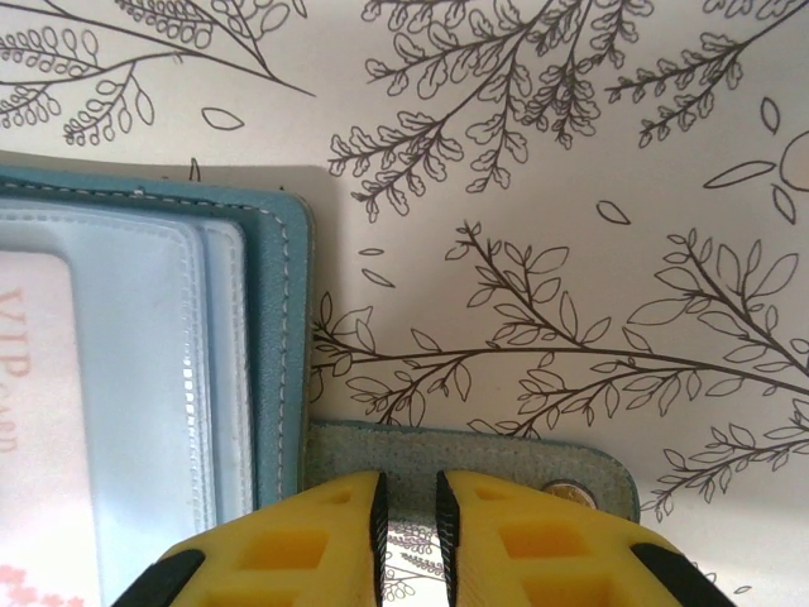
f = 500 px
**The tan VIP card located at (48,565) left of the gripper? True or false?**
true

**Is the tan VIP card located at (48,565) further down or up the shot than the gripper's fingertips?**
down

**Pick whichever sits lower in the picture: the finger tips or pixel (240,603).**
pixel (240,603)

